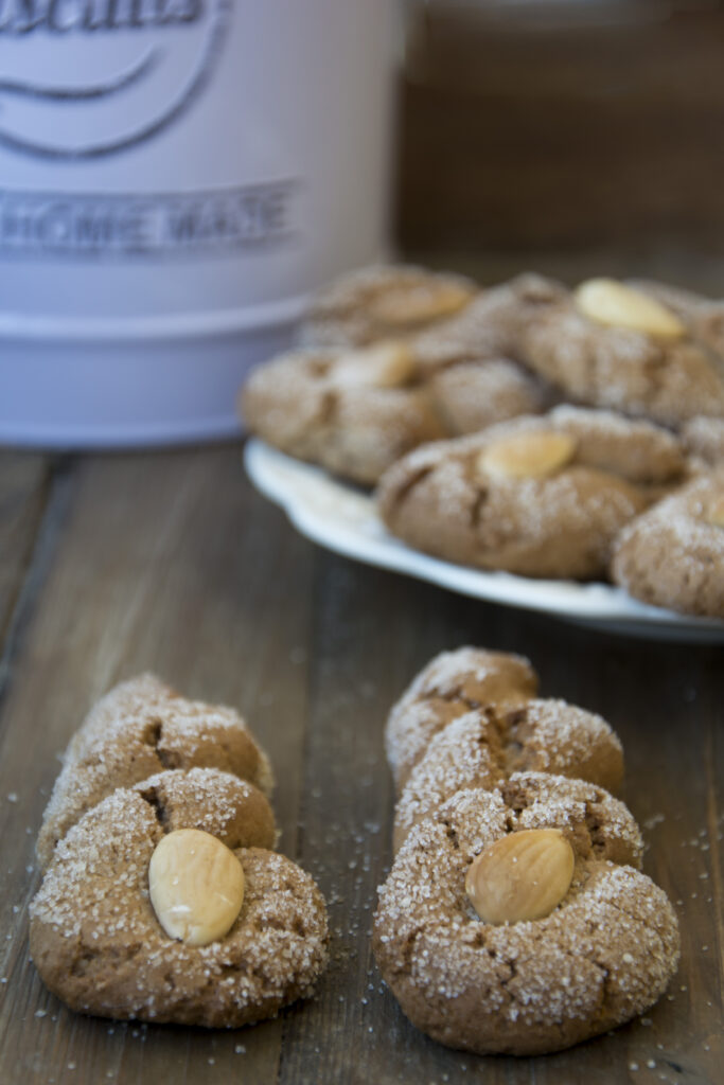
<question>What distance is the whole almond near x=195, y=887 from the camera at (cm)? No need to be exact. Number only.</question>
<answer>32</answer>
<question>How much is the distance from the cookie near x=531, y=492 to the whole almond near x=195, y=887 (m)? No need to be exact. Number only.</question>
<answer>0.14</answer>
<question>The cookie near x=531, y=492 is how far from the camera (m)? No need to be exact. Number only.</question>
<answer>0.42</answer>
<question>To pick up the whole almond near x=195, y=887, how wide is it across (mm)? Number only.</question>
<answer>16</answer>
